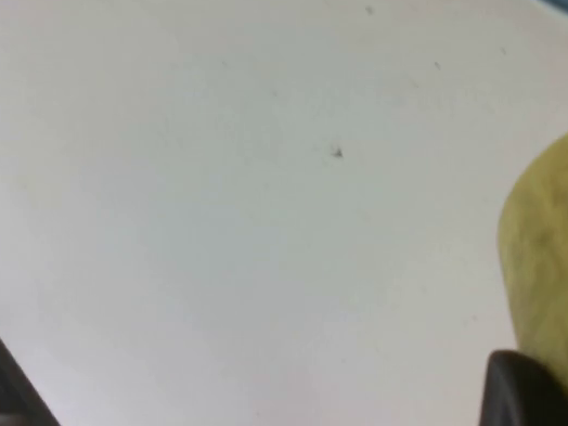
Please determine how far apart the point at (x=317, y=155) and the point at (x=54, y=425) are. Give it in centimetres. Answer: roughly 20.6 cm
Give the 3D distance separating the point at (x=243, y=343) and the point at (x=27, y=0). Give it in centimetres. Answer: roughly 21.6 cm
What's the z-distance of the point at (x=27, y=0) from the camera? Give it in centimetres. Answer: roughly 35.0 cm
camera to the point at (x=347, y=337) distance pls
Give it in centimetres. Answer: roughly 34.4 cm
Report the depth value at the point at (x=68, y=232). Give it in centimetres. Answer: roughly 35.1 cm
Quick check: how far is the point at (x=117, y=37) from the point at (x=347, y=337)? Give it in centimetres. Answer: roughly 19.8 cm
